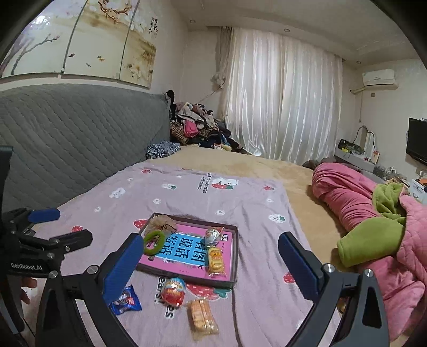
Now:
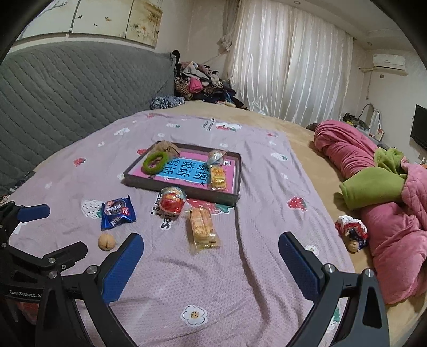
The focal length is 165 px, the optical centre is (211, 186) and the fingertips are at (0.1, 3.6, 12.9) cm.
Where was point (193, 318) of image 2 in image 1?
out of view
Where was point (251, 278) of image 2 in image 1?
out of view
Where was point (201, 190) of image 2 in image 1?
[200, 279]
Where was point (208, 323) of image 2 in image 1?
out of view
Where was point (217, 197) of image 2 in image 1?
[215, 283]
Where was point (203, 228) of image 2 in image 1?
[203, 321]
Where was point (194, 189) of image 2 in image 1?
[193, 278]
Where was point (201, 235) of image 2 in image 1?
[201, 327]
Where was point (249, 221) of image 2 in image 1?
[246, 308]
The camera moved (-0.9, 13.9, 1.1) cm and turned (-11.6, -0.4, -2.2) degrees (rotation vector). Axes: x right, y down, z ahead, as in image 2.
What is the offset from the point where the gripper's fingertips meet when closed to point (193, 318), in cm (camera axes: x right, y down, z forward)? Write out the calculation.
Match in image 1: out of view, so can't triangulate
Depth ≈ 17.0 cm
Right of the camera ≈ -2.5 cm
Down from the camera ≈ 18.1 cm
Offset = (right, down, depth) - fingertips = (-2.5, 18.1, 17.0) - (0.1, 3.6, 12.9) = (-2.6, 14.5, 4.1) cm
Between the fingers? no
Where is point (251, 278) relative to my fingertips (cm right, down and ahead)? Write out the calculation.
Match in image 1: out of view, so can't triangulate
Depth ≈ 23.2 cm
Right of the camera ≈ 6.4 cm
Down from the camera ≈ 14.8 cm
Offset = (right, down, depth) - fingertips = (6.4, 14.8, 23.2) - (0.1, 3.6, 12.9) = (6.3, 11.2, 10.3) cm
Between the fingers? no
